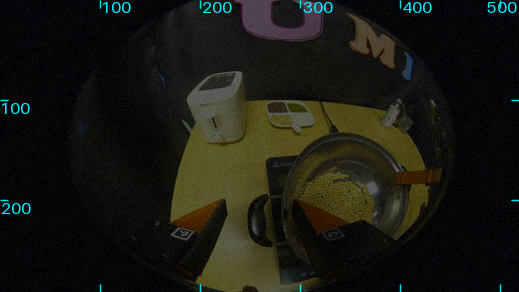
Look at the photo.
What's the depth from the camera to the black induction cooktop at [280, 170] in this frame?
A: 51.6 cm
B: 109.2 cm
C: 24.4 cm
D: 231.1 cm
C
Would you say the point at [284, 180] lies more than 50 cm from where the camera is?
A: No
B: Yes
A
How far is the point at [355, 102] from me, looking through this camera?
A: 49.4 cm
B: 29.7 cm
A
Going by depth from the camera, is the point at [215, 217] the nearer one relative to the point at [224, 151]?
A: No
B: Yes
B
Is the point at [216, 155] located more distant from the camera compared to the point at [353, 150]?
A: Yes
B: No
A
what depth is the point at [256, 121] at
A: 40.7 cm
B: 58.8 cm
A
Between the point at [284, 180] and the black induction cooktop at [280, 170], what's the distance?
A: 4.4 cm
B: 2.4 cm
B
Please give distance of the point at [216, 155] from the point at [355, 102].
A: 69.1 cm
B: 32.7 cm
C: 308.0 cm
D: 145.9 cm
A
